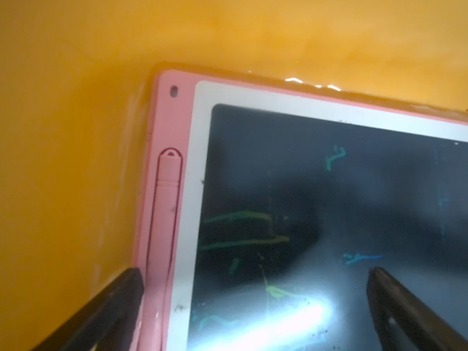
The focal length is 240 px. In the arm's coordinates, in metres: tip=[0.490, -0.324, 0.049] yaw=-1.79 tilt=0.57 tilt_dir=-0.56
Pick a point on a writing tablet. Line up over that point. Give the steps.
Writing tablet: pixel (361, 214)
Spot straight below the gripper: (248, 260)
Offset right in the image: about 0.062 m
Offset up in the image: about 0.017 m
Image right, in the arm's axes = (cos(yaw), sin(yaw)) = (cos(-1.79), sin(-1.79)) = (-0.217, -0.976)
Image up, in the arm's axes = (-sin(yaw), cos(yaw)) = (0.976, -0.217)
Move = offset right * image right + offset up * image up = 0.062 * (-0.217, -0.976) + 0.017 * (0.976, -0.217) = (0.003, -0.064) m
New position = tip + move = (0.490, -0.324) + (0.003, -0.064) = (0.493, -0.388) m
Distance to move = sqrt(0.003^2 + (-0.064)^2) = 0.064 m
Already lined up (within 0.02 m)? 0.064 >= 0.02, so no
